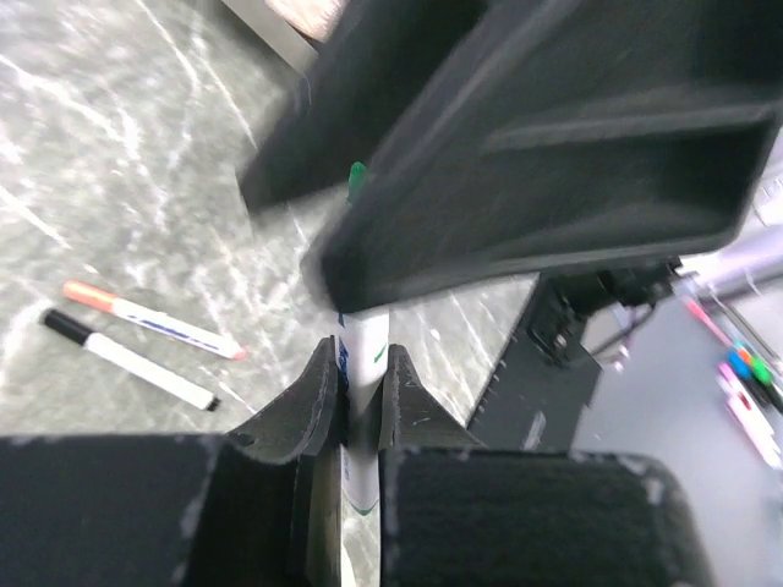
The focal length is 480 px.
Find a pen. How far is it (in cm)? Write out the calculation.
Location: (61, 323)
Edges: (45, 315), (216, 407)
Span in the image = √((216 − 45)² + (407 − 315)²) = 194 px
Real span ≈ 12.3 cm
Depth = focal length × real span ÷ span in the image = 480 × 12.3 ÷ 194 = 30.4 cm
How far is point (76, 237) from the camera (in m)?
0.33
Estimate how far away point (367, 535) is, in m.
0.36
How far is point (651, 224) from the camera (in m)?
0.09
